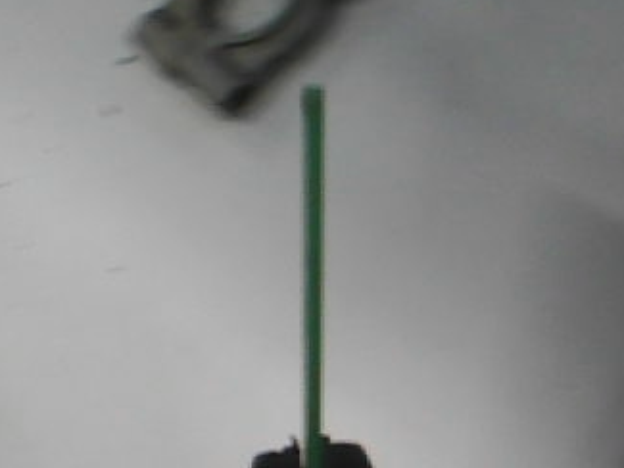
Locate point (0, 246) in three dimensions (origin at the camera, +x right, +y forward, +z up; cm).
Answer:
(-8.6, 26.1, -0.3)

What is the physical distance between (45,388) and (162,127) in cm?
7.6

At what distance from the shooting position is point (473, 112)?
0.776ft

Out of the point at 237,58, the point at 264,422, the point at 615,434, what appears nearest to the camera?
the point at 615,434

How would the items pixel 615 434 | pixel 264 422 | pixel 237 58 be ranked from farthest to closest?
pixel 237 58 → pixel 264 422 → pixel 615 434

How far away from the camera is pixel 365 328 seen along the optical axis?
0.227 meters

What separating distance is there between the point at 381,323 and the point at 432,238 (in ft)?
0.079

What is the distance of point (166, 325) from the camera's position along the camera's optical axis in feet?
0.789

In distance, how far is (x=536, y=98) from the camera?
0.233 metres

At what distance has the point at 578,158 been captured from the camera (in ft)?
0.741

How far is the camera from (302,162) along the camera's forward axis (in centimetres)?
24.4

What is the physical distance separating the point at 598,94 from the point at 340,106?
6.3 centimetres

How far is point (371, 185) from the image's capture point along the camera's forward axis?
0.780ft

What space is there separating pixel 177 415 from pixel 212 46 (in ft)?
0.313

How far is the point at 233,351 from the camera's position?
0.234 m

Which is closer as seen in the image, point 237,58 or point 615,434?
point 615,434

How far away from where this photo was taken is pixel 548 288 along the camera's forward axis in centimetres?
21.9

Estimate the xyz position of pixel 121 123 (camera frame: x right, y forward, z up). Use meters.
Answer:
(-0.053, 0.262, 0.031)

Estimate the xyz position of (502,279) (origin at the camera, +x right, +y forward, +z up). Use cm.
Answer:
(4.4, 22.2, -1.1)

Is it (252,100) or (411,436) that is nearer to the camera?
(411,436)

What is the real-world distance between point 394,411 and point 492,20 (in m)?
0.101

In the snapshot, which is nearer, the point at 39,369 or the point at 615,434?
the point at 615,434

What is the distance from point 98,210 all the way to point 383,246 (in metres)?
0.080
